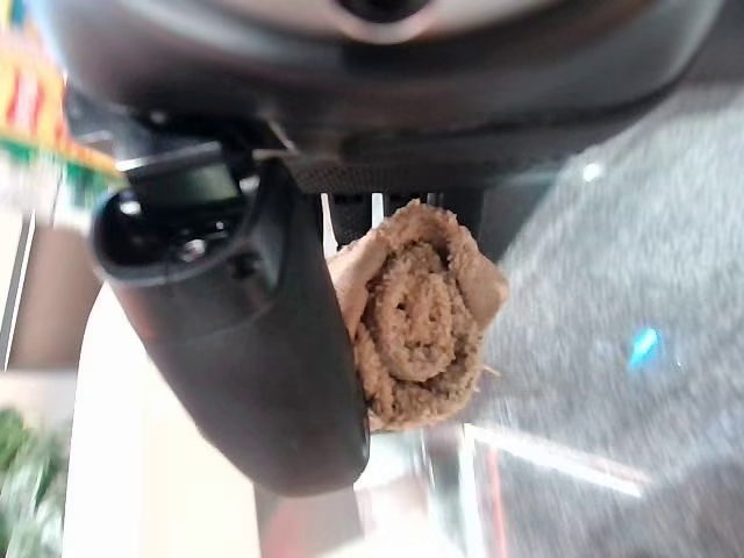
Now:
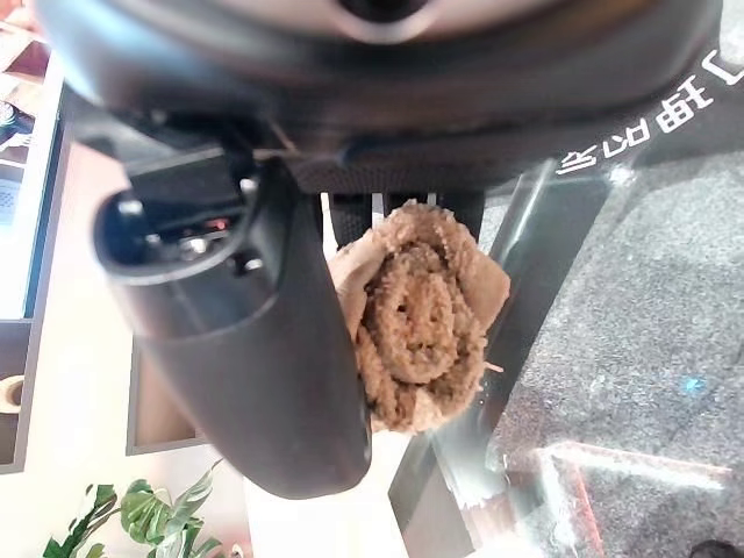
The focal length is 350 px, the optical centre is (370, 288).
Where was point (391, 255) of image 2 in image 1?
moved
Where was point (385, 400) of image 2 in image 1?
moved
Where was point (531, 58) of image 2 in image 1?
on the gripper
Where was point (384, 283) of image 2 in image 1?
moved
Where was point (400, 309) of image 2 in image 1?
moved
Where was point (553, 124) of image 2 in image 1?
on the gripper
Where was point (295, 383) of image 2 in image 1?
on the gripper
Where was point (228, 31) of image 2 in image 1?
on the gripper
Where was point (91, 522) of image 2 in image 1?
out of view
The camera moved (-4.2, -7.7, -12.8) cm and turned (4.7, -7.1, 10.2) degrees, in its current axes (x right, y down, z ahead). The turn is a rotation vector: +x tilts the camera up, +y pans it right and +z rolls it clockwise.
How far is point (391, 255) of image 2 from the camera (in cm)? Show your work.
Same point in image 1: it moved, so can't triangulate
Depth by eye ≈ 9.1 cm
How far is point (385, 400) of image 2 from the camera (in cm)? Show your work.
Same point in image 1: it moved, so can't triangulate
Depth by eye ≈ 9.0 cm
